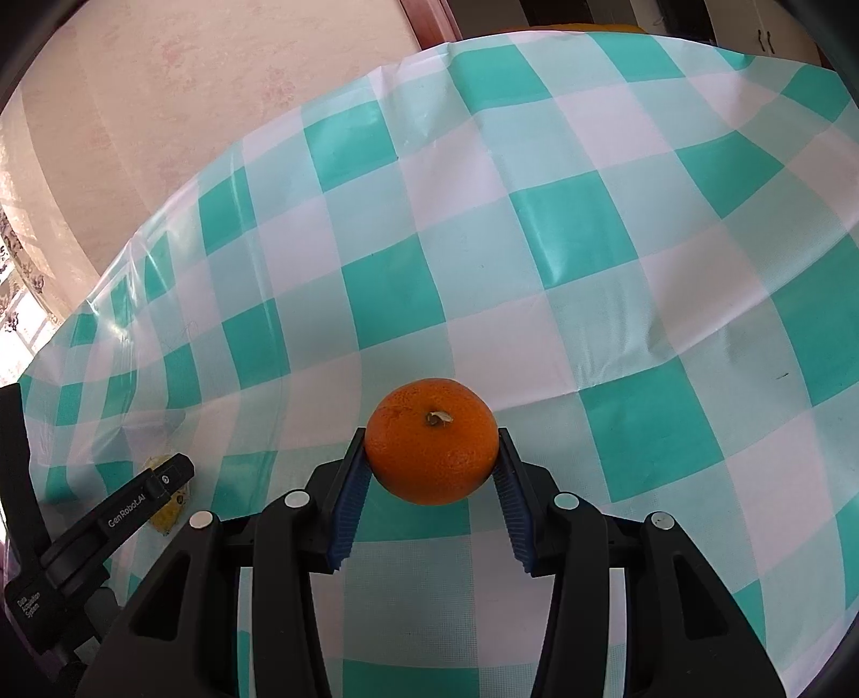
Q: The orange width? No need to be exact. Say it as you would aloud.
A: Four centimetres.
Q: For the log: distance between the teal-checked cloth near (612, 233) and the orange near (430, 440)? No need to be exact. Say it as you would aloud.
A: Fourteen centimetres.
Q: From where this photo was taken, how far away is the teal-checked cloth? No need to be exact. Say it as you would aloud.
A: Fifteen centimetres.
